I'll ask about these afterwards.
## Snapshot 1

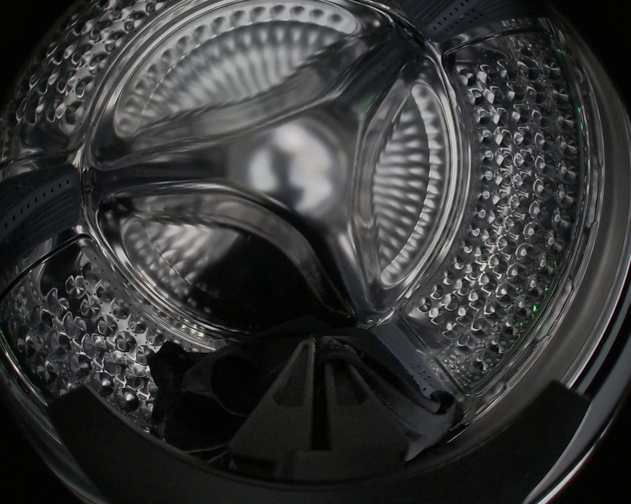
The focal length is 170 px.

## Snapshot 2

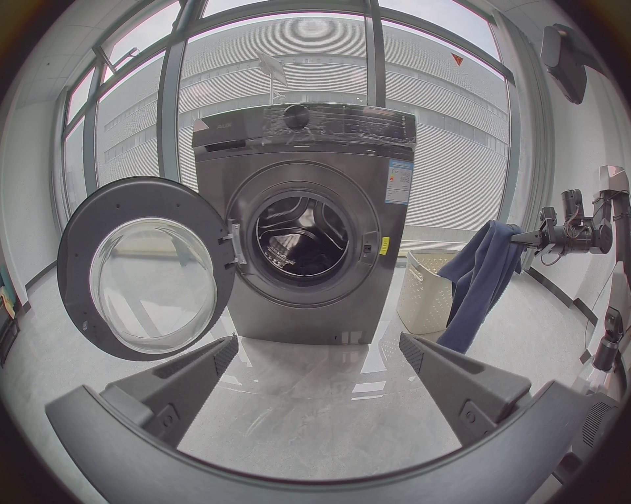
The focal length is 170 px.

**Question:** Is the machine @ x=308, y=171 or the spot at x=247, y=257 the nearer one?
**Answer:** the machine @ x=308, y=171

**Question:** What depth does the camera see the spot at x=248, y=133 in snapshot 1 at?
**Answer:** 106mm

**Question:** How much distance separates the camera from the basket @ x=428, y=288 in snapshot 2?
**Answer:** 588mm

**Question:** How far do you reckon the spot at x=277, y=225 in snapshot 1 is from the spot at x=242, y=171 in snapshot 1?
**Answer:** 53mm

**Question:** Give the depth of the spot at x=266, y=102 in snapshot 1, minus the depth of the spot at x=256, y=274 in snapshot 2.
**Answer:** -434mm

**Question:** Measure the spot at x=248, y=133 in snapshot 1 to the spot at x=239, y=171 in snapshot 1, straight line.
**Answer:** 31mm

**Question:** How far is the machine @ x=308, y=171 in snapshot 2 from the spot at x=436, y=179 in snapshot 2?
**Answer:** 1226mm

